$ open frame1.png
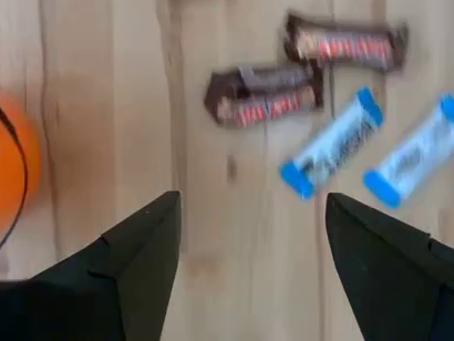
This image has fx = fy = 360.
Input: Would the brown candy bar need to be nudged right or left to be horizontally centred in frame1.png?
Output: Left.
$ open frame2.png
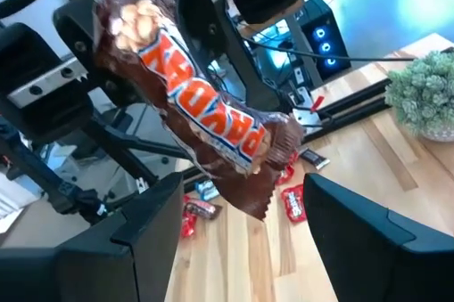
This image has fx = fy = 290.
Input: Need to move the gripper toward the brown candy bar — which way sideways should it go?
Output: Left.
